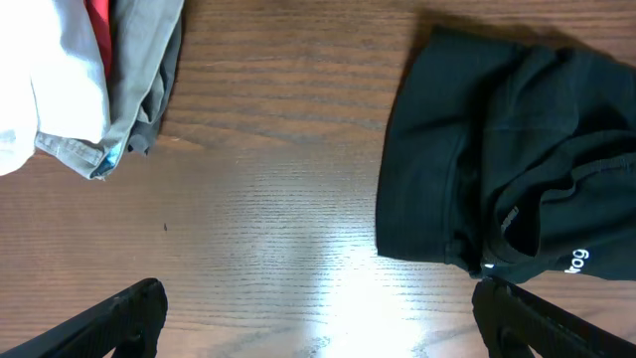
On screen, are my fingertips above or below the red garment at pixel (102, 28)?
In the shot, the fingertips are below the red garment at pixel (102, 28).
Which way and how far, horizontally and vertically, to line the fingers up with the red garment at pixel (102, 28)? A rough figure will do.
Move 14cm left and 7cm up to align with the red garment at pixel (102, 28).
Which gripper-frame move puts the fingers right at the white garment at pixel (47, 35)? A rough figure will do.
Move the gripper 14cm left, 7cm up and 11cm forward.
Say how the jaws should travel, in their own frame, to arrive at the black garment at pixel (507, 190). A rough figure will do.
The hand-frame displacement from the fingertips to the black garment at pixel (507, 190) is 14cm right, 4cm down and 14cm forward.
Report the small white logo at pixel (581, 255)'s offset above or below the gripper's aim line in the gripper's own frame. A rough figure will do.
The TCP, moving up or down in the gripper's frame to center on the small white logo at pixel (581, 255), needs to go 11cm down.
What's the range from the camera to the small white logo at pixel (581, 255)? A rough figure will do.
The small white logo at pixel (581, 255) sits about 28cm away.
